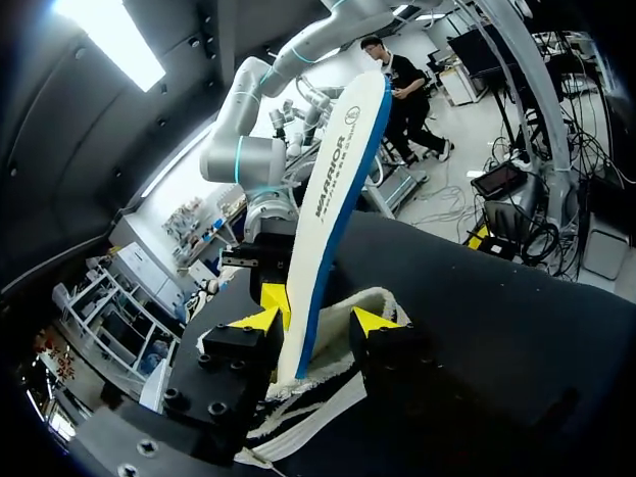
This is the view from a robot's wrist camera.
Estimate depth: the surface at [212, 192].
4.12 m
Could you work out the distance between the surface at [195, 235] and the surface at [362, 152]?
4.84 m
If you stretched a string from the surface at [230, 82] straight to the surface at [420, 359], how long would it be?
4.88 m
